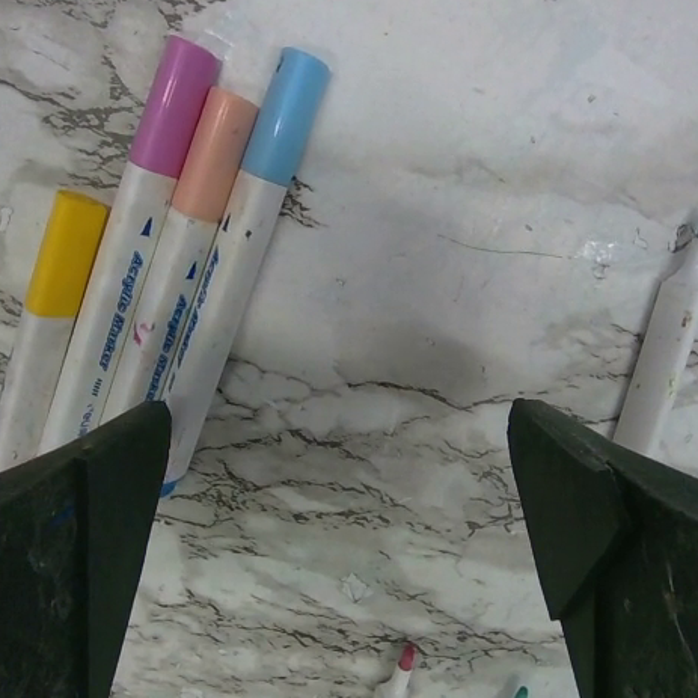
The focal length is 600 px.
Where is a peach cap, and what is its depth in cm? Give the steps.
Position in the image: (228, 118)
Endpoints: (193, 218), (235, 95)
Size in pixels = sqrt((235 - 193)^2 + (218 - 95)^2) = 130 px
Real size ≈ 3.1 cm
Distance = focal length * real size / size in pixels = 600 * 3.1 / 130 = 14.3 cm
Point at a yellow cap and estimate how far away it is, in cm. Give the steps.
Position in the image: (77, 222)
Endpoints: (48, 315), (84, 196)
Size in pixels = sqrt((84 - 48)^2 + (315 - 196)^2) = 124 px
Real size ≈ 3.1 cm
Distance = focal length * real size / size in pixels = 600 * 3.1 / 124 = 15.0 cm
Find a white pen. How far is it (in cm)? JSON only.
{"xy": [662, 358], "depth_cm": 16.7}
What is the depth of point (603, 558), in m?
0.093
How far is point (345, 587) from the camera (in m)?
0.190
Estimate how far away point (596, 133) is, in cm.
15.5
